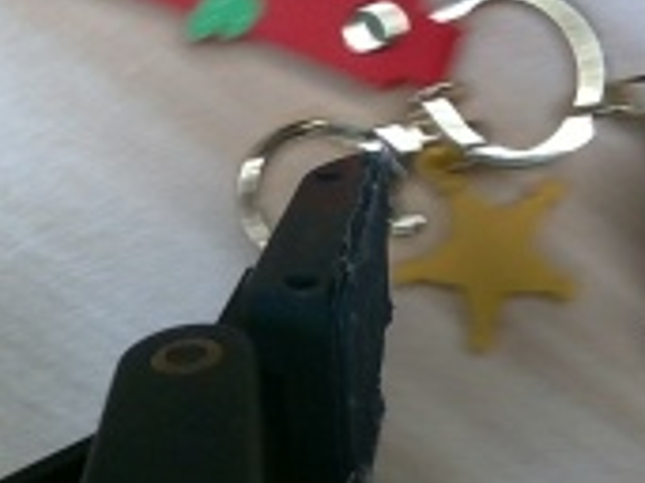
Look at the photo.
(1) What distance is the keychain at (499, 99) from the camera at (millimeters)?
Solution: 129 millimeters
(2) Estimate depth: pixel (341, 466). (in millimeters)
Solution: 81 millimeters
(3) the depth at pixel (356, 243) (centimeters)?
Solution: 8.9 centimeters
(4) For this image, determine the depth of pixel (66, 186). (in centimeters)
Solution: 13.4 centimeters
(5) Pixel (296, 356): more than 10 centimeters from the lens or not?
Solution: no
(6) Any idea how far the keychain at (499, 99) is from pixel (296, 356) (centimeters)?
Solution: 6.8 centimeters
